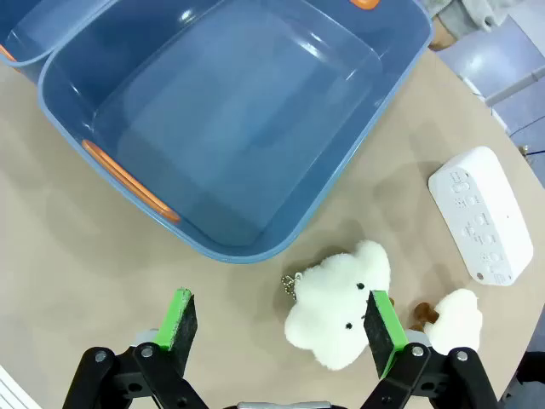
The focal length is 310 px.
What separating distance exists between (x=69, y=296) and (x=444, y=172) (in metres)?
0.364

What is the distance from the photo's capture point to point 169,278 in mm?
245

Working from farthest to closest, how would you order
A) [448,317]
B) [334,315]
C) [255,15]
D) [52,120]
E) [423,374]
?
[255,15] → [448,317] → [334,315] → [52,120] → [423,374]

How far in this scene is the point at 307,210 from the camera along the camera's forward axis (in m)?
0.169

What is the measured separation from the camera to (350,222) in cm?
27.7

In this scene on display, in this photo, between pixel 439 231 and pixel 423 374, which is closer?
pixel 423 374

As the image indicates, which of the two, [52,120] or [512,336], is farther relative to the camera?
[512,336]

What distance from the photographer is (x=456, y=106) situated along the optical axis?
0.321m

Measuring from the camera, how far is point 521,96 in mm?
1507

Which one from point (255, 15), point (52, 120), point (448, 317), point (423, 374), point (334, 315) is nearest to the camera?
point (423, 374)

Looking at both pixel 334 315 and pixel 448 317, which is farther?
pixel 448 317

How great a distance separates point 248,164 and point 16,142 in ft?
0.800

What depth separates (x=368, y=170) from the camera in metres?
0.286

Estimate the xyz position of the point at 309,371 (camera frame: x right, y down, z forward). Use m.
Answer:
(0.033, 0.147, 0.256)

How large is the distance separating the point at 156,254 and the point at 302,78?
211 millimetres

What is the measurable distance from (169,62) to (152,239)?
0.166 meters

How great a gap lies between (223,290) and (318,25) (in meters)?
0.287

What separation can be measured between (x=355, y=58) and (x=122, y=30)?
0.230 meters

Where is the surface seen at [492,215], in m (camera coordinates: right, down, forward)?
(0.195, 0.004, 0.225)

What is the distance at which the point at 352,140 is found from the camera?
0.197 m

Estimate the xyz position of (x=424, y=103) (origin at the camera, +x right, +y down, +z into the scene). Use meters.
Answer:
(0.174, -0.123, 0.311)

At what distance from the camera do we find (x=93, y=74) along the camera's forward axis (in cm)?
20.3

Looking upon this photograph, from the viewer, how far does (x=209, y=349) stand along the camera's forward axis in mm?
243
